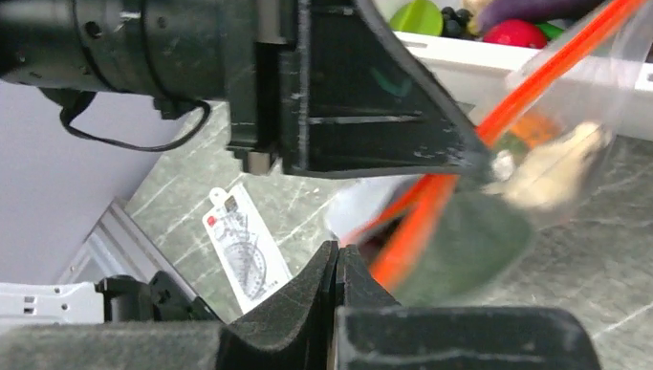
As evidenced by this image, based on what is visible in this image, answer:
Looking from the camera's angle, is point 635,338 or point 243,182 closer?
point 635,338

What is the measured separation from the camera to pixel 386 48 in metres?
0.153

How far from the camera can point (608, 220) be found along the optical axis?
0.376 m

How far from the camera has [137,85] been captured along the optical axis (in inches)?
6.61

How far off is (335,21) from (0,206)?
675mm

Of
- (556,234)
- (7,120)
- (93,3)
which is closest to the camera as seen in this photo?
(93,3)

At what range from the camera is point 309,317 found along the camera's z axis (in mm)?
82

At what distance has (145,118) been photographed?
70.1cm

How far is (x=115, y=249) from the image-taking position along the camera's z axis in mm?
693

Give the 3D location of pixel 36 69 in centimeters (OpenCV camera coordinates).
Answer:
(-11.2, -4.5, 16.9)

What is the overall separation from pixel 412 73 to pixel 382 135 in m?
0.027

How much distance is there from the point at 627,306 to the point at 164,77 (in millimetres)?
405

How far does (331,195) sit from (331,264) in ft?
1.353

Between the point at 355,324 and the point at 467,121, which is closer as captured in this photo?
the point at 355,324

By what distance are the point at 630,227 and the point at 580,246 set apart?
0.047 metres

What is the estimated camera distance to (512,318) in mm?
33

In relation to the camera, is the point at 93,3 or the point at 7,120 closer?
the point at 93,3

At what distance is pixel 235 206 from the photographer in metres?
0.601

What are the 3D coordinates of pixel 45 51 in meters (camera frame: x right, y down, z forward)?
(-0.104, -0.049, 0.162)

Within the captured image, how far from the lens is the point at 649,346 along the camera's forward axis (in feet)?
1.075

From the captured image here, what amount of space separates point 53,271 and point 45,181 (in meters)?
0.176

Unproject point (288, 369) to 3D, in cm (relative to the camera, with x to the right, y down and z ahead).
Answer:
(-0.5, 2.3, 5.1)

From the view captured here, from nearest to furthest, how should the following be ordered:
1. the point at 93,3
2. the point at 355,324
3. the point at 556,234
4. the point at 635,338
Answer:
the point at 355,324, the point at 93,3, the point at 635,338, the point at 556,234
